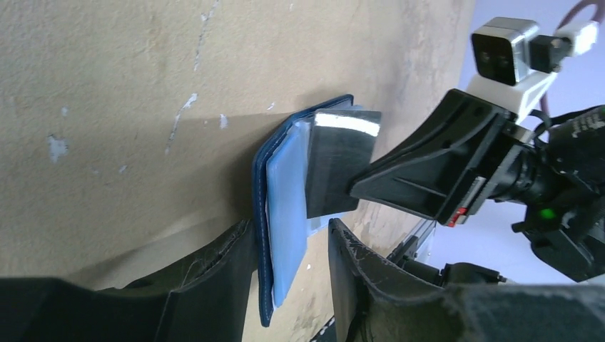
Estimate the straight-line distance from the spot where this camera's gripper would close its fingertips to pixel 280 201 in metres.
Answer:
0.02

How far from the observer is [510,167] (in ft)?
0.82

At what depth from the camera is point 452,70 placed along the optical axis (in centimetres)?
56.6

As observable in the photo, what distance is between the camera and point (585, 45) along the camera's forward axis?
0.21m

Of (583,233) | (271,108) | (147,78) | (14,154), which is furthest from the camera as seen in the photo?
(583,233)

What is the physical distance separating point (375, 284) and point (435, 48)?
454 mm

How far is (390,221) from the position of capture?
45.5cm

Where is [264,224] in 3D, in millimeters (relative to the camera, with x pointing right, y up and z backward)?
(-22, -26, -157)

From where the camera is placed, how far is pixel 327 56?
8.63 inches

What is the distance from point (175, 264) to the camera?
87mm

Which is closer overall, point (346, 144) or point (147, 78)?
point (147, 78)

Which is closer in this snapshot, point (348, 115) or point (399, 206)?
point (348, 115)

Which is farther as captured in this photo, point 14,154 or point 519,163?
point 519,163

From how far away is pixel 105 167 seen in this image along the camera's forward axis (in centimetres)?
11.4

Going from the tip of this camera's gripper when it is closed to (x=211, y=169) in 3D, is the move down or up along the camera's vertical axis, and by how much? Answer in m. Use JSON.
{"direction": "up", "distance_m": 0.027}

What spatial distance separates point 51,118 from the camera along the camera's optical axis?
0.10m

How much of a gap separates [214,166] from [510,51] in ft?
0.72

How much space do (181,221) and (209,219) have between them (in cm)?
1.7

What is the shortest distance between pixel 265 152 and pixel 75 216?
8.4 cm

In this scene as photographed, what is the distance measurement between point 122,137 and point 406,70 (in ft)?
1.06

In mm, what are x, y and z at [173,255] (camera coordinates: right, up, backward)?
(-66, -40, -149)

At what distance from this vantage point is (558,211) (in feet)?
0.90

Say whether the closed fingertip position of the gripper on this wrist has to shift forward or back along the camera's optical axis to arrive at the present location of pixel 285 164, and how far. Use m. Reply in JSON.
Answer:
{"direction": "forward", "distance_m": 0.022}

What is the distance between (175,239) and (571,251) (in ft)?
1.04

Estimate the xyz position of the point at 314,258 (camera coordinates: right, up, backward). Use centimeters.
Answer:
(0.7, -7.7, -27.9)

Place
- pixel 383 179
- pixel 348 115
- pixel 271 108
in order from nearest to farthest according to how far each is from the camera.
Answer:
pixel 271 108 < pixel 348 115 < pixel 383 179

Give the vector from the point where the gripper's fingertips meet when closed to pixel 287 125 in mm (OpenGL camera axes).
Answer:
(-4, 55, -42)
